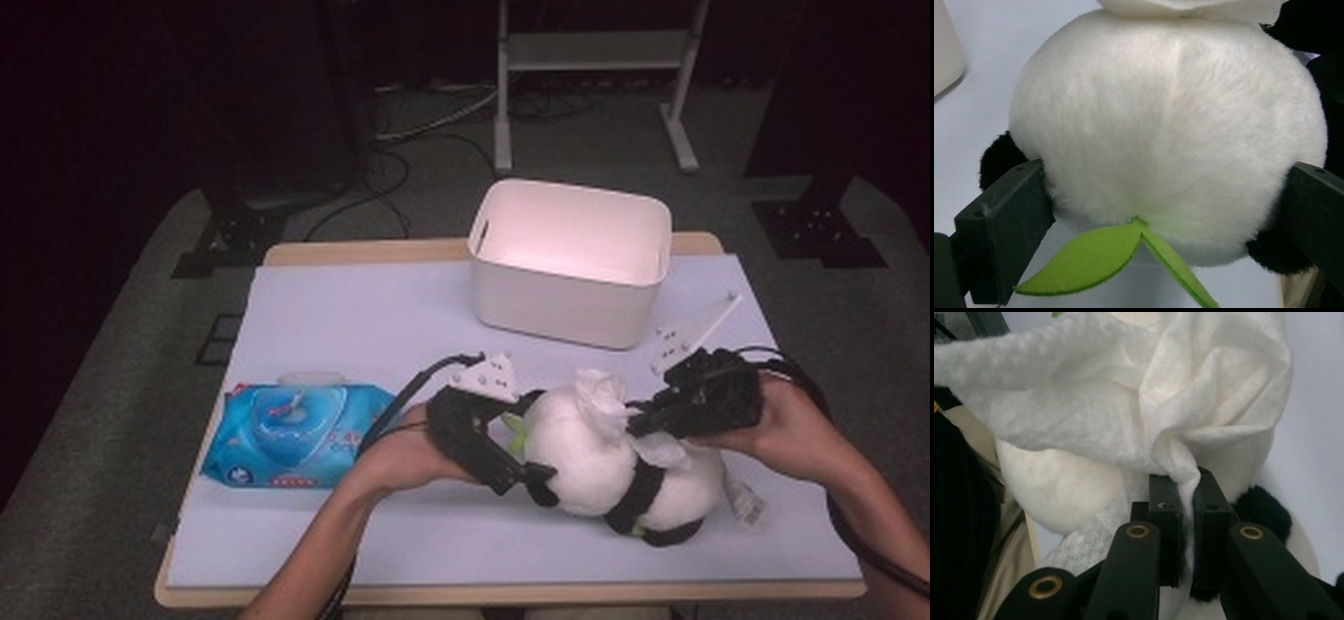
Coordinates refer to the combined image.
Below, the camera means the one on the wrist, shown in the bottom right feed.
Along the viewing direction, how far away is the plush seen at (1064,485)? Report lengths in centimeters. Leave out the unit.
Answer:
12.3
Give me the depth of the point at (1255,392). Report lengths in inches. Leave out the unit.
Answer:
3.7
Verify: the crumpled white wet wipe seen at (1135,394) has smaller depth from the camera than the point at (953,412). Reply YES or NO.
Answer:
YES
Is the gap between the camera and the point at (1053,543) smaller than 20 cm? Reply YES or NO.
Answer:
NO
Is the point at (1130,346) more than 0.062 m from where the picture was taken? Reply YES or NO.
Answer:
YES
